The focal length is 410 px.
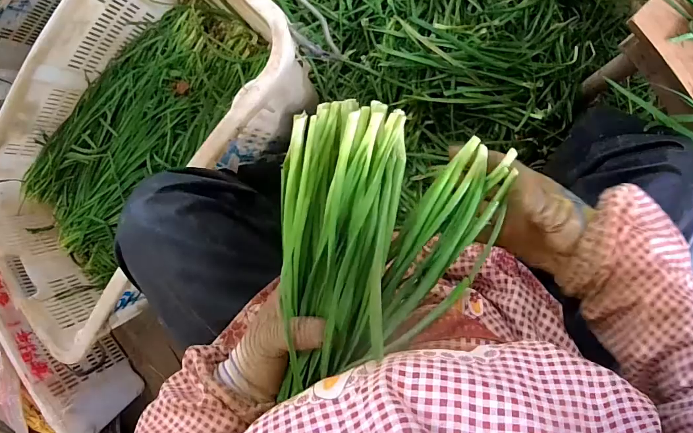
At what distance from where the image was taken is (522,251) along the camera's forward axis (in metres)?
0.33

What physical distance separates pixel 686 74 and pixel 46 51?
98.9cm

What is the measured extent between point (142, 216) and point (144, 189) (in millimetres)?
32

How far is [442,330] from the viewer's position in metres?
0.32

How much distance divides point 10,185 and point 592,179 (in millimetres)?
1058

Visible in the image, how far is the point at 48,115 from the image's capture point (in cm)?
67.9

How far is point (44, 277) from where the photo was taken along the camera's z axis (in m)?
0.66

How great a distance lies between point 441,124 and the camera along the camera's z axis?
688 mm

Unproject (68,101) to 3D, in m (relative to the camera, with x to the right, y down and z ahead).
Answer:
(-0.605, -0.251, 0.700)

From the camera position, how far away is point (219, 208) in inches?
15.94

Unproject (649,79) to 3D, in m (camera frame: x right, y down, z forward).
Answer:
(0.389, -0.179, 0.390)

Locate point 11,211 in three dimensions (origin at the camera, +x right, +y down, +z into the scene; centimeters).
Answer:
(-76.3, -1.4, 68.3)

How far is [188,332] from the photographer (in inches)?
14.23

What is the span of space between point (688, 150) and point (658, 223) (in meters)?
0.09

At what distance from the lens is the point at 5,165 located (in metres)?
0.64

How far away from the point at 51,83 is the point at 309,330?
0.76 metres

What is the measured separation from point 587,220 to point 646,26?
26.7 cm

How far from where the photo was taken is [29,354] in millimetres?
635
